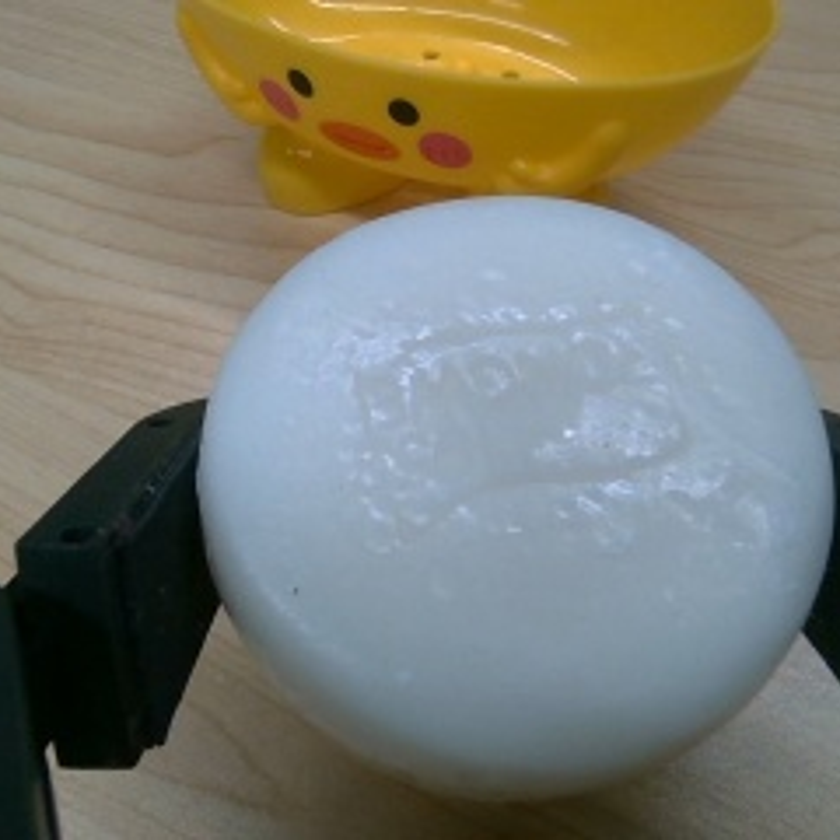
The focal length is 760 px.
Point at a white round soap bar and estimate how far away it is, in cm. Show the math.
Position in the image: (516, 467)
Edges: (201, 498), (831, 498)
Size in pixels = 831 - 201 = 630 px
Real size ≈ 6.2 cm
Depth = focal length · real size / size in pixels = 760 · 6.2 / 630 = 7.5 cm
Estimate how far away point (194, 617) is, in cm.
8.1
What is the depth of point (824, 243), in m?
0.177
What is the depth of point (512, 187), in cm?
14.1
